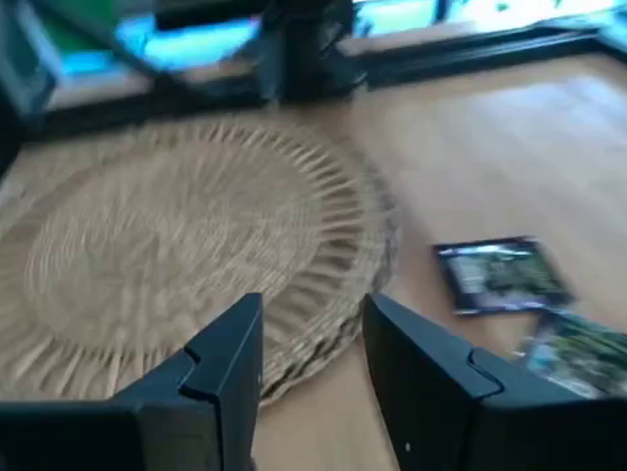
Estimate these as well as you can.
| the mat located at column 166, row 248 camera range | 13.6 inches |
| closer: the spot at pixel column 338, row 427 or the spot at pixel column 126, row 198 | the spot at pixel column 338, row 427 |
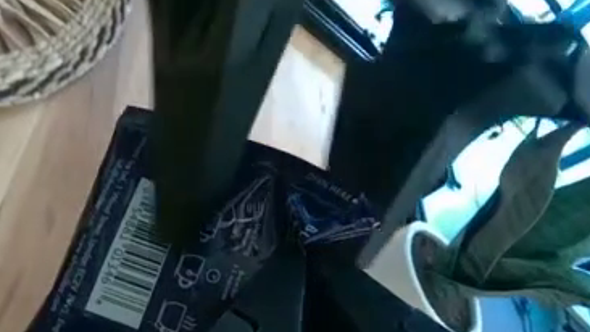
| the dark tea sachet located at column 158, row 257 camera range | 4.2 inches |
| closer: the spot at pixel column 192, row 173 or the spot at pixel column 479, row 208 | the spot at pixel column 192, row 173 |
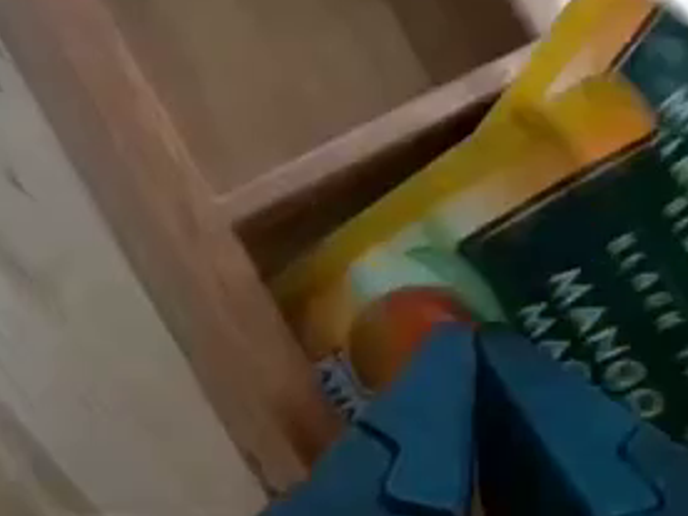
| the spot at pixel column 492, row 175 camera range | 4.9 inches |
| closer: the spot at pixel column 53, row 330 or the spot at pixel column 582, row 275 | the spot at pixel column 582, row 275 |
